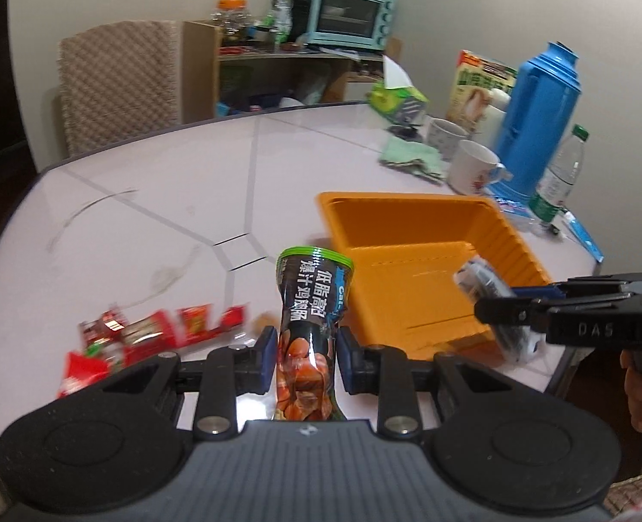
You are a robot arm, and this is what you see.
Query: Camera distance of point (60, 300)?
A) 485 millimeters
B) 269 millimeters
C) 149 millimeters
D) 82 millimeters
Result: B
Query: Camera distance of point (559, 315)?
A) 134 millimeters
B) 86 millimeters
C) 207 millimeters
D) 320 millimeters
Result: A
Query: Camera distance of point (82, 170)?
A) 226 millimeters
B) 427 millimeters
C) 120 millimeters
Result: B
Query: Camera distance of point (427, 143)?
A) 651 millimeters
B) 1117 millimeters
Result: A
